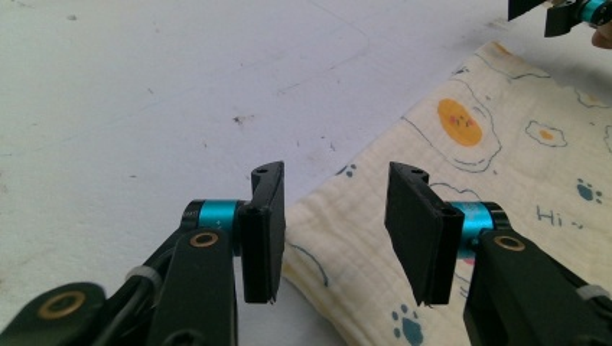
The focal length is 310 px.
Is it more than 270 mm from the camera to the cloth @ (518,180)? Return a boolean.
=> false
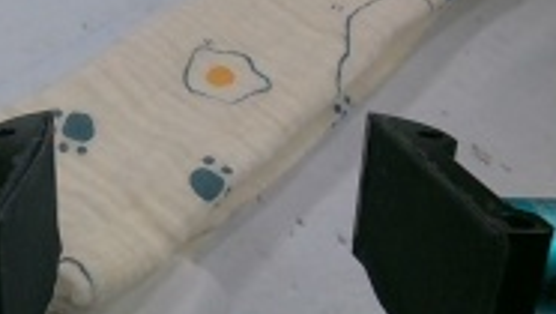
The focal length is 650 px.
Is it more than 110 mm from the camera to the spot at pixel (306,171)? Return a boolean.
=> true
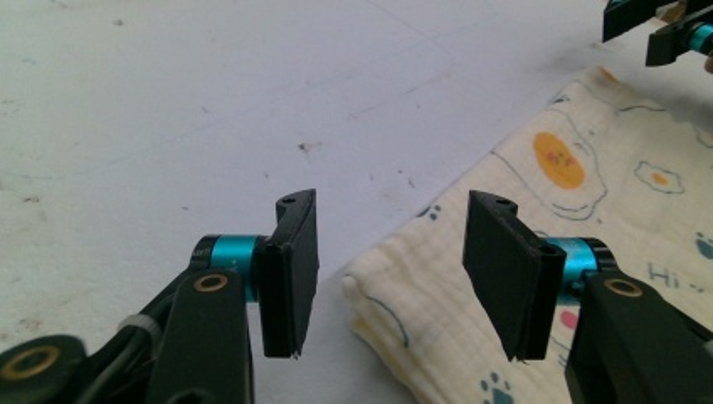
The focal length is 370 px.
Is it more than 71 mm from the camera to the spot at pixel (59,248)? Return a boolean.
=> true
